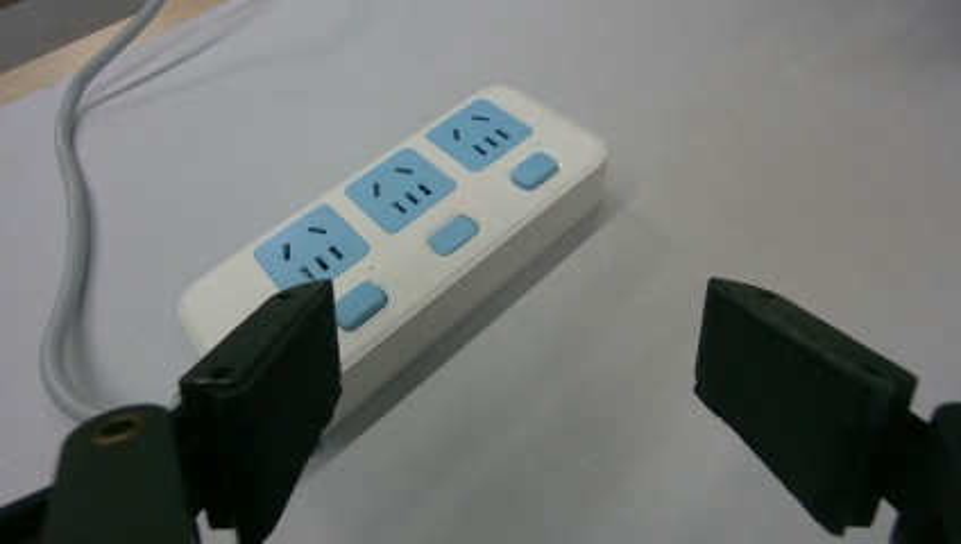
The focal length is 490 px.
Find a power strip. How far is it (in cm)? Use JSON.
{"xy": [422, 232], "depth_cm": 18.3}
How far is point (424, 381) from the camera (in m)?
0.182
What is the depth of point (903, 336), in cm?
17.5
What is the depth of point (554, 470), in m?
0.162
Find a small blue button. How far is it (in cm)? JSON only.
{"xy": [361, 302], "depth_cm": 16.8}
